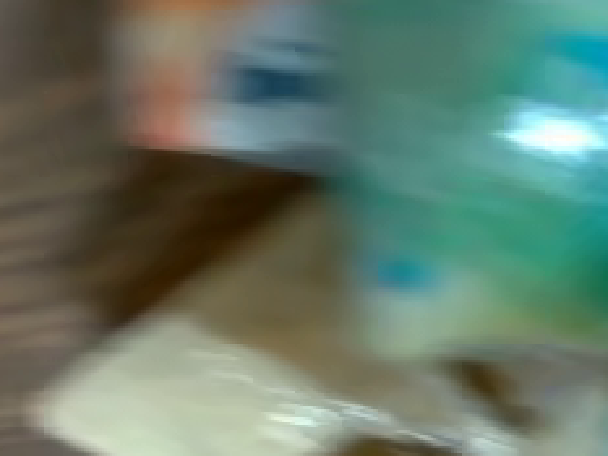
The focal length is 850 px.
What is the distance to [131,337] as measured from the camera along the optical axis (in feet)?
0.479

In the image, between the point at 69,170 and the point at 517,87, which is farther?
the point at 69,170

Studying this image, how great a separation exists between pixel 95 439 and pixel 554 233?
9.7 cm

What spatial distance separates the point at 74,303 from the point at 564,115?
0.359 feet

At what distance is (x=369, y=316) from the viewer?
12.5 cm

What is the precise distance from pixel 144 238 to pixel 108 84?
3.2cm

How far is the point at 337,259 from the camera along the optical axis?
0.147 m

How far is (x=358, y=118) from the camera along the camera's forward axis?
11.3 centimetres

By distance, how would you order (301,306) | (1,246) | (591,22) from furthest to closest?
(1,246), (301,306), (591,22)

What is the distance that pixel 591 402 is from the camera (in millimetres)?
154

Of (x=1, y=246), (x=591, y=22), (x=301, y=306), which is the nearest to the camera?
(x=591, y=22)

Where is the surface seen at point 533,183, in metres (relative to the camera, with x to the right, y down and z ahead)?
(0.028, -0.005, 0.111)

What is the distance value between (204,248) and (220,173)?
0.056ft

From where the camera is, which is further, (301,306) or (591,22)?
(301,306)

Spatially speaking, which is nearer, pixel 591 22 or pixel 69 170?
pixel 591 22

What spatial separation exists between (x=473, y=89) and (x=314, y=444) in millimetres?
79

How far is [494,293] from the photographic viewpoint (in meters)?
0.118

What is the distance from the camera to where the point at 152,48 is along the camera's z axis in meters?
0.123

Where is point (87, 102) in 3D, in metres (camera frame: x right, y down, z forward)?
(-0.040, -0.023, 0.156)

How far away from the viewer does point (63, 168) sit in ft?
0.530

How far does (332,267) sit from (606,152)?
52 millimetres

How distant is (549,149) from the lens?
10.9 centimetres

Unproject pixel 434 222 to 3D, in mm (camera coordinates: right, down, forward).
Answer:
(17, 0, 115)
